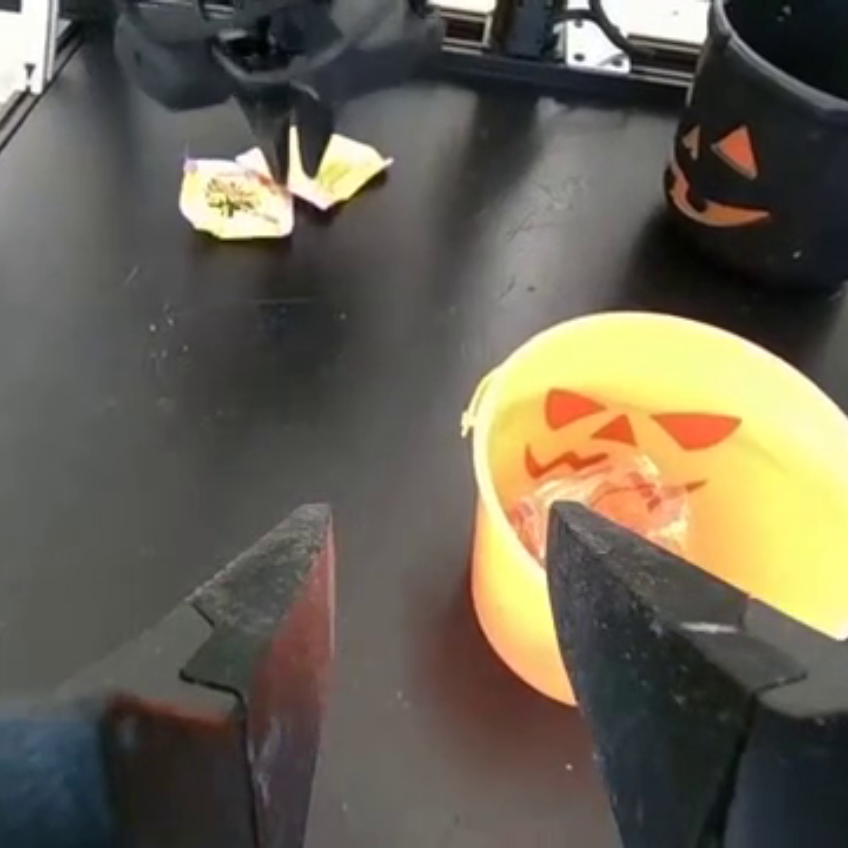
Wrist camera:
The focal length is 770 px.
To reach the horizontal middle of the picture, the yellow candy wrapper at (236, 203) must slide right.
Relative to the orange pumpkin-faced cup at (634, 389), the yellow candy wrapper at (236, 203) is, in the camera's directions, 7.9 inches left, 5.0 inches up and 6.5 inches forward.
